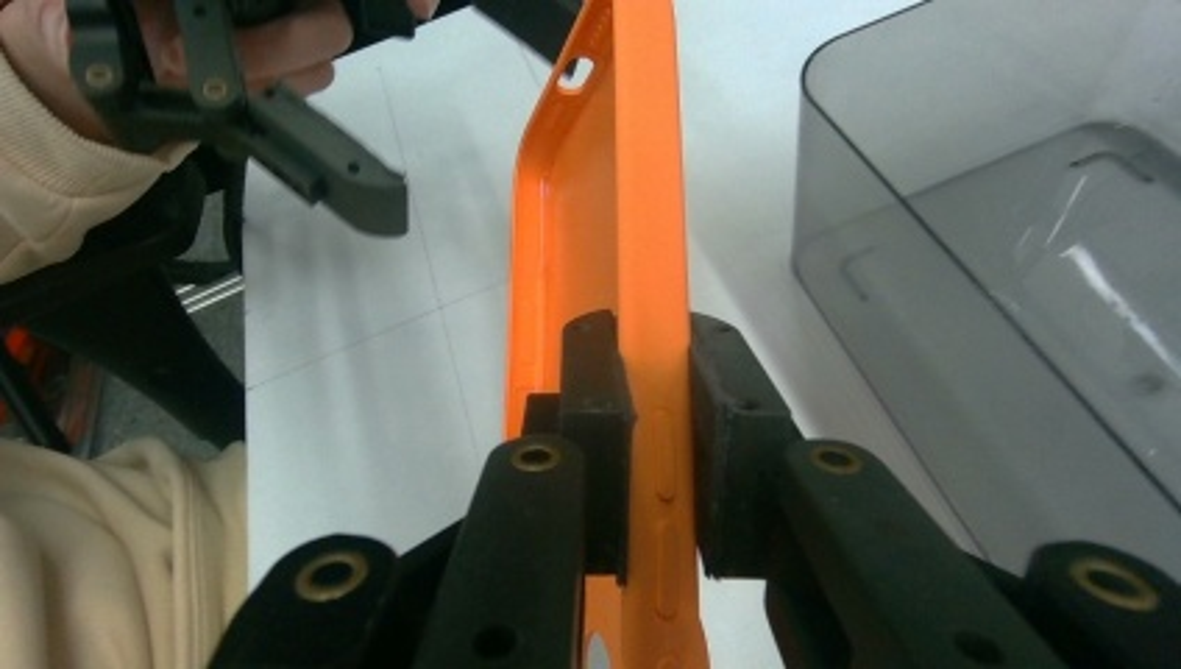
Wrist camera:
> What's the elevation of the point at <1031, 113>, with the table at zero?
24mm
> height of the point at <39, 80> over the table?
134mm
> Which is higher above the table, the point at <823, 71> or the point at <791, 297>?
the point at <823, 71>
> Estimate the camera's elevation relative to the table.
233mm
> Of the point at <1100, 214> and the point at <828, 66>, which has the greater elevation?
the point at <828, 66>
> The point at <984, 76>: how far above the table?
57mm
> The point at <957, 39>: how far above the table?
80mm
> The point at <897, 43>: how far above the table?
89mm
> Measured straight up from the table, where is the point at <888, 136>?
48mm
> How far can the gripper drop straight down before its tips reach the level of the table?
133mm
